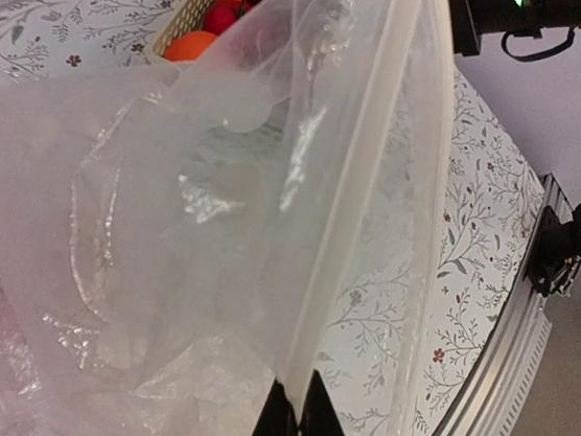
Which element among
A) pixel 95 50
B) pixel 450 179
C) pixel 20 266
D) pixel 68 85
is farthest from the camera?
pixel 450 179

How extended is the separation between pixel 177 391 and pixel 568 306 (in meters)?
0.67

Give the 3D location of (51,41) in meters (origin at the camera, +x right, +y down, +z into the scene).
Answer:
(-0.269, -0.194, 0.303)

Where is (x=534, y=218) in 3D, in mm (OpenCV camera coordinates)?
(446, 4, 547)

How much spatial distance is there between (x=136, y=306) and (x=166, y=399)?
79 mm

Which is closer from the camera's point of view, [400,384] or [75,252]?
[75,252]

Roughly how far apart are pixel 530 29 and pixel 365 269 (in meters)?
0.28

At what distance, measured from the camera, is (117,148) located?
0.30 metres

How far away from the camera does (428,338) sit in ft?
1.21

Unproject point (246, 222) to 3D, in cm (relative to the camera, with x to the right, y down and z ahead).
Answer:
(-4.1, 0.4, 33.0)

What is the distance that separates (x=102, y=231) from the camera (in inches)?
10.78

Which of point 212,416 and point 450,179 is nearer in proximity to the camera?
point 212,416

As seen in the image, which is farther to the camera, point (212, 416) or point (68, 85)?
point (68, 85)

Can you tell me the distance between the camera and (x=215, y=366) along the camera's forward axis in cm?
27.5

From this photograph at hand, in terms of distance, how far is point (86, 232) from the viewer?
0.27 meters

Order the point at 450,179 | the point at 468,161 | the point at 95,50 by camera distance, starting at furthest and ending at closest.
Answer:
the point at 468,161, the point at 450,179, the point at 95,50

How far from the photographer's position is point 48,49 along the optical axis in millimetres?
299

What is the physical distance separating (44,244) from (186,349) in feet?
0.48

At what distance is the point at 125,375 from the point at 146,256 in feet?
0.33

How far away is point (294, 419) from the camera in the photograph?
0.241 ft

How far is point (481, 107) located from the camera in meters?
0.59

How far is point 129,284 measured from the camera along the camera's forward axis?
0.27 meters

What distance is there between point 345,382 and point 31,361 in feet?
0.91
